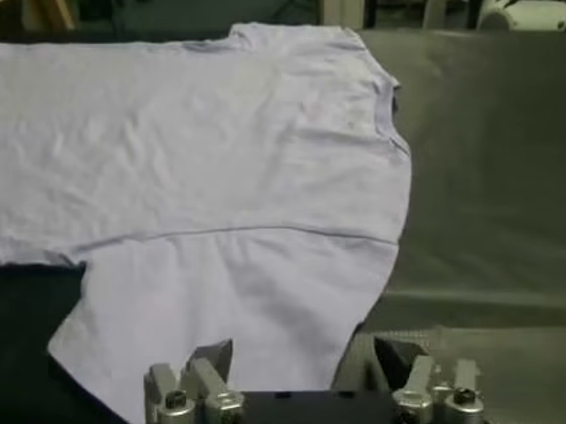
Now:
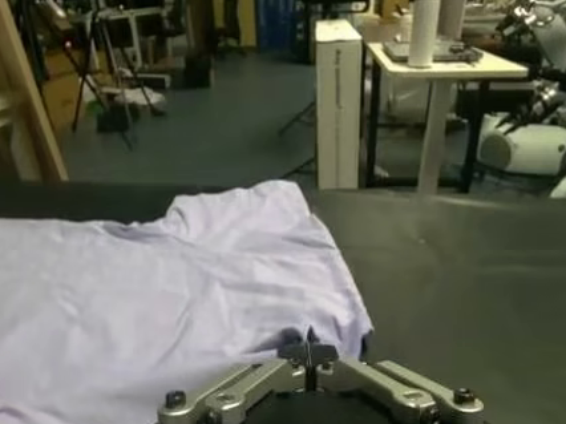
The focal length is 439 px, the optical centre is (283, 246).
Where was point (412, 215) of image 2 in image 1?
[421, 44]
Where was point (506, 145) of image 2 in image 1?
[505, 22]
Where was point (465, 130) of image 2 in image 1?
[465, 10]
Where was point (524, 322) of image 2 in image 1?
[504, 104]
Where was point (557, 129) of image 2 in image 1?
[558, 4]
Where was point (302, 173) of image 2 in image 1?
hidden
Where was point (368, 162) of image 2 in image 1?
hidden
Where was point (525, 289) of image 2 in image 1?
[508, 86]
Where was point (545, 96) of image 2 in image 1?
out of view
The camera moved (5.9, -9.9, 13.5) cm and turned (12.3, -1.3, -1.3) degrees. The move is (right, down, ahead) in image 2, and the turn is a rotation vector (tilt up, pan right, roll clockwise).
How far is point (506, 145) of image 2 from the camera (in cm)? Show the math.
Match in image 1: (505, 22)
Lens distortion: small
Corrected for the turn = (505, 22) rotated by (-12.3, 1.3, 1.3) degrees = (503, 133)
Disparity in y = 133 - 145 = -12 px
Pixels from centre = 133 - 246 = -113 px
Depth = (focal length · move down - pixels from centre · move ahead) / disparity = (439 · (-9.9) - (-113) · 13.5) / (-12) = (-4346.1 - (-1525.5)) / (-12) = -2820.6 / (-12) = 235.0 cm
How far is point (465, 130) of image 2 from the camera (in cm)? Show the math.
Match in image 1: (465, 10)
Lens distortion: small
Corrected for the turn = (465, 10) rotated by (-12.3, 1.3, 1.3) degrees = (465, 123)
Disparity in y = 123 - 130 = -7 px, too small to triangulate
Estimated depth ≈ 321.7 cm
